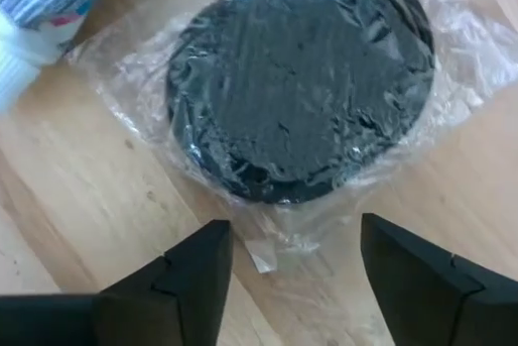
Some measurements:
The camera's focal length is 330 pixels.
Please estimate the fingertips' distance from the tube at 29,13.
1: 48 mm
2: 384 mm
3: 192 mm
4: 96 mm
4
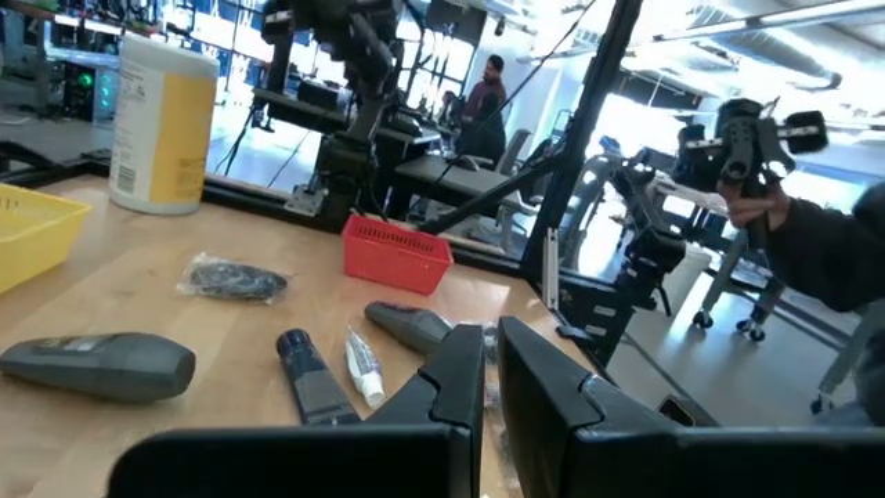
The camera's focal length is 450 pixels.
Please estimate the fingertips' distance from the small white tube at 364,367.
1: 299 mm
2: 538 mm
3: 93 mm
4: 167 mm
1
